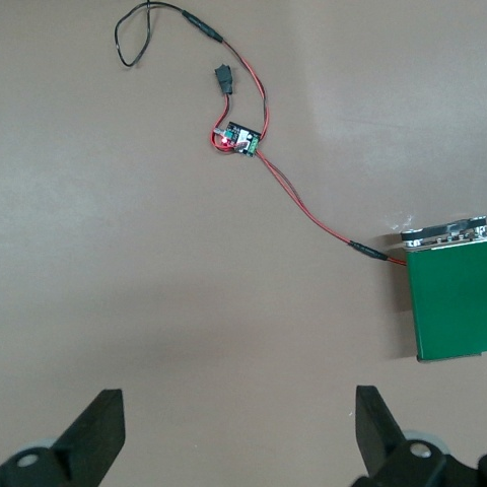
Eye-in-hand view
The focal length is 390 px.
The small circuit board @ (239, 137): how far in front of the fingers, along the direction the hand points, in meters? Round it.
Around 0.40 meters forward.
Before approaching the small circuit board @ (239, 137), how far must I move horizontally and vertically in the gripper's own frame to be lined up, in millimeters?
Move the gripper 28 millimeters left and 182 millimeters up.
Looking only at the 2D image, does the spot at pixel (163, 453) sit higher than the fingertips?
No.
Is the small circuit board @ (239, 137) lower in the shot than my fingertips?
No.
